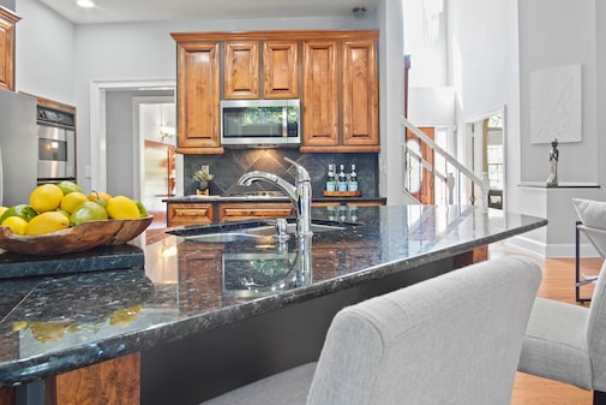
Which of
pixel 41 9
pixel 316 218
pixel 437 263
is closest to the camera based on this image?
pixel 437 263

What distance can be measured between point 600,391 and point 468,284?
3.48ft

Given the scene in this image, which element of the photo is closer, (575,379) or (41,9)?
(575,379)

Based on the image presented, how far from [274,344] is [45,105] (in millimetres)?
4087

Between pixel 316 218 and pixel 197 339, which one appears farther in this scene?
pixel 316 218

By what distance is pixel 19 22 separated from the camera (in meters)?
4.05

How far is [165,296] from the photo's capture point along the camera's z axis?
0.75 m

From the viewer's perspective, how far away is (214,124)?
14.5 feet

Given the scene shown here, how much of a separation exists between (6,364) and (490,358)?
56cm

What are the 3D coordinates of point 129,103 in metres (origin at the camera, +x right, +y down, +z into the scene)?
(-2.43, -1.37, 6.51)

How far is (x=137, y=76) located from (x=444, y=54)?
20.1ft

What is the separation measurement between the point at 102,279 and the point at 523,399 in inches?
75.2

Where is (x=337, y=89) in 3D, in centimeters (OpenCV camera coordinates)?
(32, -105, 434)

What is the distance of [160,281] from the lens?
33.5 inches

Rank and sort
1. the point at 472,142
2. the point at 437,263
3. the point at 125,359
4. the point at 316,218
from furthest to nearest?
the point at 472,142 > the point at 316,218 > the point at 437,263 > the point at 125,359

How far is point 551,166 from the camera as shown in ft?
17.6

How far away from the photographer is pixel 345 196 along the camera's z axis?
4451 millimetres

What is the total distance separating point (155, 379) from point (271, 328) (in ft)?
1.12

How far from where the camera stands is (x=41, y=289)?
81 centimetres

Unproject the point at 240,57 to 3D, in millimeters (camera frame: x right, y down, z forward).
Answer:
(-587, -1366, 4381)

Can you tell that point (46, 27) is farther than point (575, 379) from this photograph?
Yes

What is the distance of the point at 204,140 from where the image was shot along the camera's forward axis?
4439mm

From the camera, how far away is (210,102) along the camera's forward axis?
4405 mm
